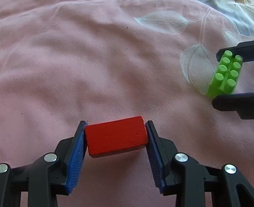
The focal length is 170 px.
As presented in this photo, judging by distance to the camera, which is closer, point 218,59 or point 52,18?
point 218,59

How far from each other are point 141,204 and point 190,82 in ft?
0.374

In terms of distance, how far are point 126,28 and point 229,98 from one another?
0.134m

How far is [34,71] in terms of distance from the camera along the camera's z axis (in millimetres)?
158

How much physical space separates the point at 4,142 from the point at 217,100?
0.192 metres

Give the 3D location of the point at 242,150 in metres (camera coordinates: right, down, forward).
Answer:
(0.103, 0.044, 0.119)

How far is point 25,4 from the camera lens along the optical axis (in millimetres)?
229

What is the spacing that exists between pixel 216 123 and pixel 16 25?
0.290 meters

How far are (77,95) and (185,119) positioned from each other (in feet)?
0.326

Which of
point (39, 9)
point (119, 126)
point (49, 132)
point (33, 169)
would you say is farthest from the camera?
point (39, 9)

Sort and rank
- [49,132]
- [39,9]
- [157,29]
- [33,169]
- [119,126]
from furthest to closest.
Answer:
[39,9], [157,29], [49,132], [119,126], [33,169]

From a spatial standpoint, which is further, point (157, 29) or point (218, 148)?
point (157, 29)

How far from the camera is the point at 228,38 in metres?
0.165

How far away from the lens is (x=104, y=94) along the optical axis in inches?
5.94

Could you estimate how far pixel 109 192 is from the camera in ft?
0.377

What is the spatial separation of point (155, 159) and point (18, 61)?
17.9 centimetres

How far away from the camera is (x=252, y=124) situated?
0.127 m

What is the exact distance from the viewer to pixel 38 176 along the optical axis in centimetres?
6.4

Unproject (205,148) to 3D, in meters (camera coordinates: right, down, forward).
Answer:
(0.065, 0.039, 0.126)

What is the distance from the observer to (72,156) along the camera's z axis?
0.266 ft

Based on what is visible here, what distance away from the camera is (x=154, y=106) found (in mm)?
145

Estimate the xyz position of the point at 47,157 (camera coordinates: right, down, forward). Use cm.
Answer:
(-4.0, 2.9, 7.7)

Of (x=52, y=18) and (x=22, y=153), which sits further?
(x=52, y=18)
